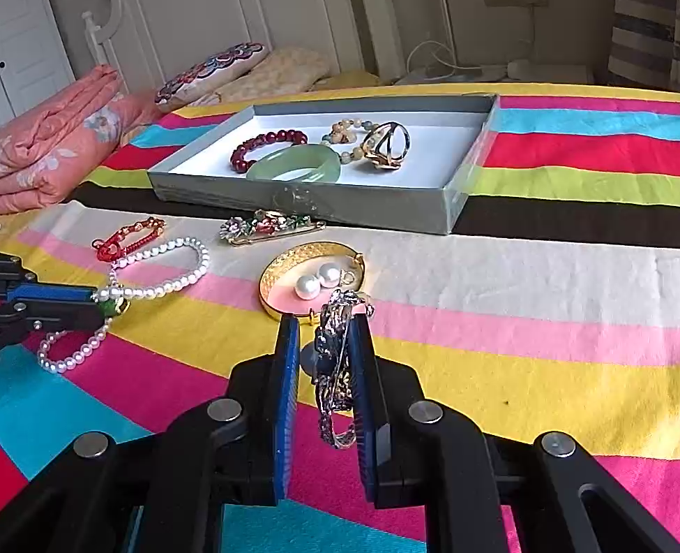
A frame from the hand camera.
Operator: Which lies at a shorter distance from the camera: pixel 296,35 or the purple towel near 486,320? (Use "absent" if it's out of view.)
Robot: absent
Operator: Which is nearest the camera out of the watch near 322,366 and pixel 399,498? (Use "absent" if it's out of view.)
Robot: absent
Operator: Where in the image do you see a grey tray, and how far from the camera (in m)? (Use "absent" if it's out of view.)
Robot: 318,204, 0.28 metres
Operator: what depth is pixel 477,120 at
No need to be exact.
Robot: ~0.35 metres
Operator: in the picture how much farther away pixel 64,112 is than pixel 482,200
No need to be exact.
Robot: ~0.77 metres
